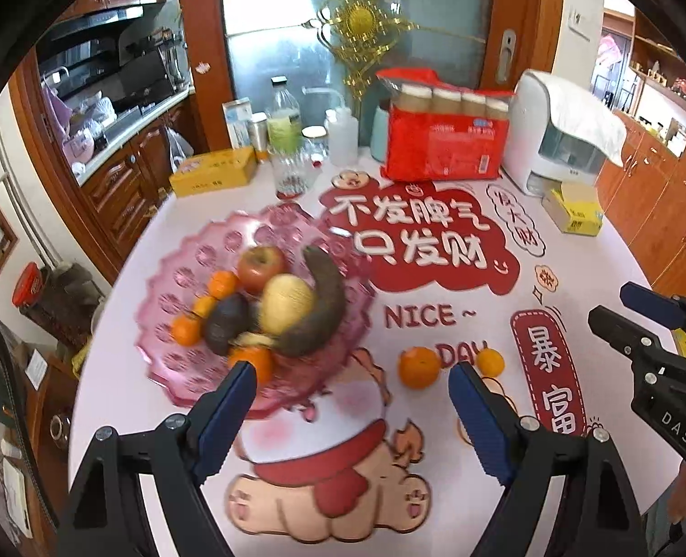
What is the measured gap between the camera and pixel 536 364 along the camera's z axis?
288mm

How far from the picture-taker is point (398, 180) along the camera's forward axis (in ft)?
1.737

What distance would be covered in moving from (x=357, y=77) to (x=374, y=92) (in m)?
0.055

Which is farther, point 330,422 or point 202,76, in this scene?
point 202,76

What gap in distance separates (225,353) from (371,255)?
0.242 metres

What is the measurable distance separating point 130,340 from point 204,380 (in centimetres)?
18.0

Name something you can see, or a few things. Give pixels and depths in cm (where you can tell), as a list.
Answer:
- dark banana (322, 305): 26.9 cm
- apple (262, 268): 31.3 cm
- cloth (582, 110)
- yellow tissue box (573, 209): 42.6 cm
- pale pear (287, 304): 27.0 cm
- avocado (226, 322): 27.5 cm

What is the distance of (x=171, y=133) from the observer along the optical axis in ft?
4.516

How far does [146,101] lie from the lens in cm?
123.3

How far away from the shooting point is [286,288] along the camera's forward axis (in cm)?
27.7

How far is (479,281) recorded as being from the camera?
1.230 ft

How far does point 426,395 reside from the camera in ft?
0.906

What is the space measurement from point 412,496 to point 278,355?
198 millimetres

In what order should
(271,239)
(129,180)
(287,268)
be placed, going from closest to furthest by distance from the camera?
(287,268), (271,239), (129,180)

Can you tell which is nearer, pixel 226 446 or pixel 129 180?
pixel 226 446

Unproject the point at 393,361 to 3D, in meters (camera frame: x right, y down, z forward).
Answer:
(0.057, 0.094, 0.303)

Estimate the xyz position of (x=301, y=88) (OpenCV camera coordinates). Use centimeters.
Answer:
(-10.0, -45.0, 54.6)

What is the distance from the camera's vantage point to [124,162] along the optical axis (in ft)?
3.357
